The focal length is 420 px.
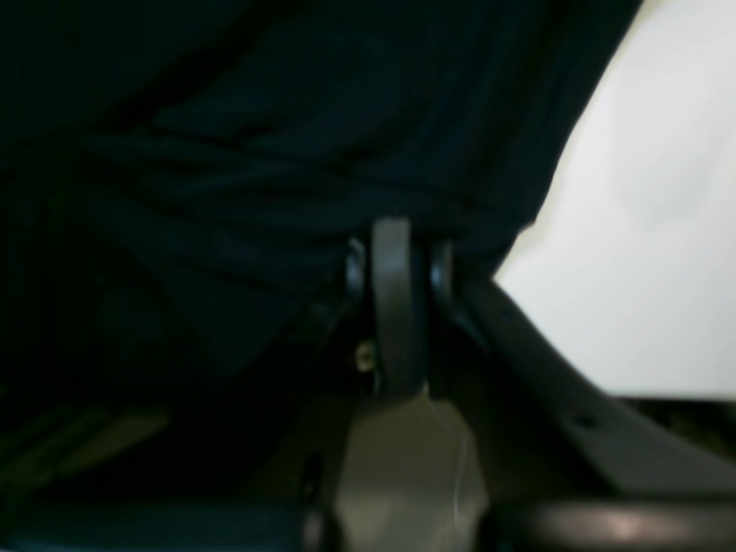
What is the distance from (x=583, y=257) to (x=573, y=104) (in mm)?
75

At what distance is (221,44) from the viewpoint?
0.532 ft

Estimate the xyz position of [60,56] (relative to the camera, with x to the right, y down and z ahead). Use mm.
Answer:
(-108, -78, 161)

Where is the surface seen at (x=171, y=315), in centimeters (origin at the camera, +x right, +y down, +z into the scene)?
(-7.3, 1.5, 16.7)

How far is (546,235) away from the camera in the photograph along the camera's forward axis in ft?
0.668

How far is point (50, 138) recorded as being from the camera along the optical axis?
0.160 meters

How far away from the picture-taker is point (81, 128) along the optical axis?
0.161 metres

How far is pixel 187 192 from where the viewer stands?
6.52 inches

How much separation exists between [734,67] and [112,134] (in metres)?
0.302

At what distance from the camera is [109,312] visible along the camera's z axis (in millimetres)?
166

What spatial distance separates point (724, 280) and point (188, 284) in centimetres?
27.0

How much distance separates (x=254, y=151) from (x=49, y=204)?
7.3cm

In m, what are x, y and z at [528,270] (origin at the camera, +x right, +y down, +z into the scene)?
(0.081, -0.003, 0.204)

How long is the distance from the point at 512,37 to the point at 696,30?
12.8 cm

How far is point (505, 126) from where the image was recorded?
17.2cm

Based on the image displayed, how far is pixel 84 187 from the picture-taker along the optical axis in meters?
0.163

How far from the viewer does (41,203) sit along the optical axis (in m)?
0.162

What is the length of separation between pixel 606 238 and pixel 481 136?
94 millimetres
